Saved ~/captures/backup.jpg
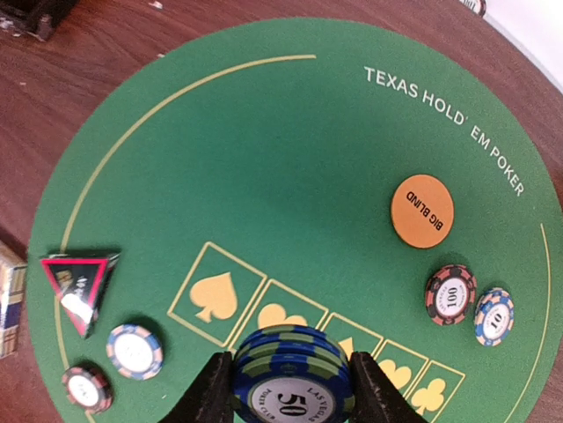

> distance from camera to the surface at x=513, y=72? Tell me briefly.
It's roughly 20.7 cm from the lens.
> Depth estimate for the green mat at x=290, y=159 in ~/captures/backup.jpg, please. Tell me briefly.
Close to 18.5 cm.
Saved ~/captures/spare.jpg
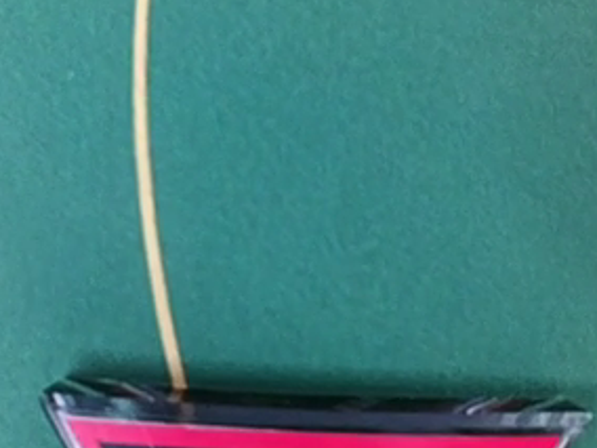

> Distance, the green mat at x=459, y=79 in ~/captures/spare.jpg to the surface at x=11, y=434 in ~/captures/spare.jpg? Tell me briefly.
Looks like 7.8 cm.
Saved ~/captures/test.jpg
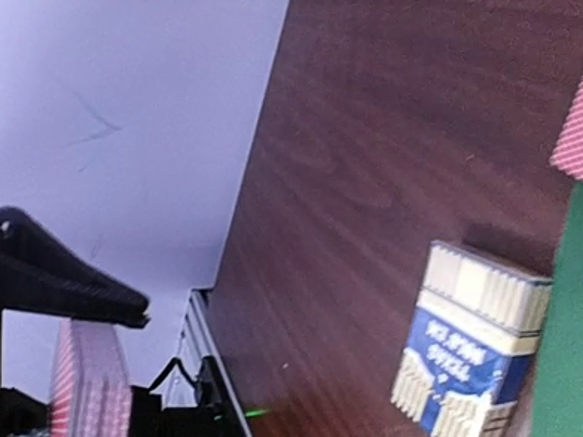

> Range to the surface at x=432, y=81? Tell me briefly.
28.9 cm, roughly.
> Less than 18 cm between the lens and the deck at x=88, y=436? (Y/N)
Y
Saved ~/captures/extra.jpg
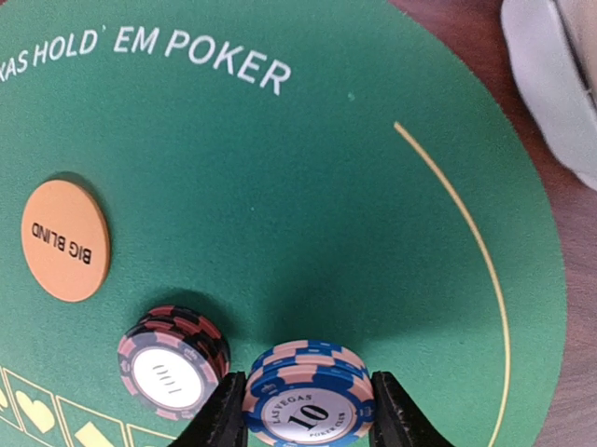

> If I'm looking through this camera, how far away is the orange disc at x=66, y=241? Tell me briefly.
Around 10.0 cm.
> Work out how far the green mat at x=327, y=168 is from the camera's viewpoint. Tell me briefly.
10.1 cm, roughly.
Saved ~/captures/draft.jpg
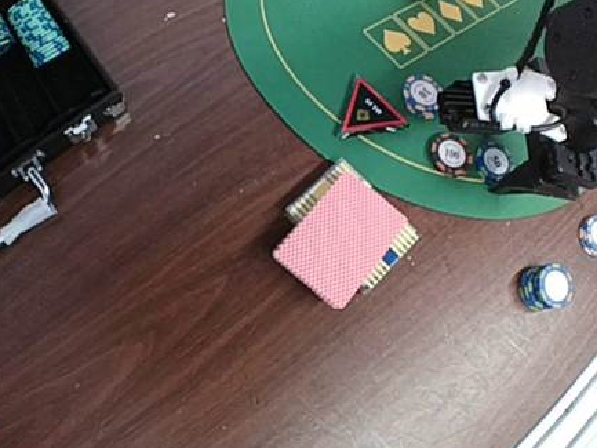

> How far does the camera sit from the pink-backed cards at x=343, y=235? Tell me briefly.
About 34.6 cm.
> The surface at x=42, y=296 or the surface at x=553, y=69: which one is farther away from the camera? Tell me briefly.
Probably the surface at x=42, y=296.
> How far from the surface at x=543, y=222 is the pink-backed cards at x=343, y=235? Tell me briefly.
They're about 21.4 cm apart.
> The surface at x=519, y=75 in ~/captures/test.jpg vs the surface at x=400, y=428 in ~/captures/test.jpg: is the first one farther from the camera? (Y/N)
N
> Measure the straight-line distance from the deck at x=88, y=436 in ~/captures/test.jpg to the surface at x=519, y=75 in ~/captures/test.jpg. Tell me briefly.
Best guess: 23.9 cm.
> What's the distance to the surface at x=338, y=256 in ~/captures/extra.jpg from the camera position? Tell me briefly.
Roughly 10.4 cm.
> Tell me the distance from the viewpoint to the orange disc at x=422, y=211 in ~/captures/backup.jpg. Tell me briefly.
Depth: 18.6 cm.
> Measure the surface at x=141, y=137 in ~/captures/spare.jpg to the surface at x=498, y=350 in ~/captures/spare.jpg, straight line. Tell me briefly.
About 5.5 cm, straight-line.
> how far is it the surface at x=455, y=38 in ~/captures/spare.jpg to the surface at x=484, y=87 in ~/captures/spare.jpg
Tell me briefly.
Straight line: 0.8 cm.
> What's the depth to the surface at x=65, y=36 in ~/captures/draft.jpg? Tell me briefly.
Roughly 38.5 cm.
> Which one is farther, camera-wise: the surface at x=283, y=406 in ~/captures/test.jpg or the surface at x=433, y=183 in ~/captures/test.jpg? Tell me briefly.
The surface at x=283, y=406 in ~/captures/test.jpg is deeper.
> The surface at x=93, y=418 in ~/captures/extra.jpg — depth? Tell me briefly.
Around 11.4 cm.
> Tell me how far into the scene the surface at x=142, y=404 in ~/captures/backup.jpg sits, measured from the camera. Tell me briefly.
Approximately 16.9 cm.
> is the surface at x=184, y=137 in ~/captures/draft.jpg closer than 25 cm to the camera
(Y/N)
N
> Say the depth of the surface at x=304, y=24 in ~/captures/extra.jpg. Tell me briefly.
9.4 cm from the camera.
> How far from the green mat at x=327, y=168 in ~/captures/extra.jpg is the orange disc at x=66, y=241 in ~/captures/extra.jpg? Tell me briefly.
About 10.4 cm.
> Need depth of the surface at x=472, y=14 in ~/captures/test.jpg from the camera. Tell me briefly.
Around 25.9 cm.
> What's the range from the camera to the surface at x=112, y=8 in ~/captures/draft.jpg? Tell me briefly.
Roughly 42.7 cm.
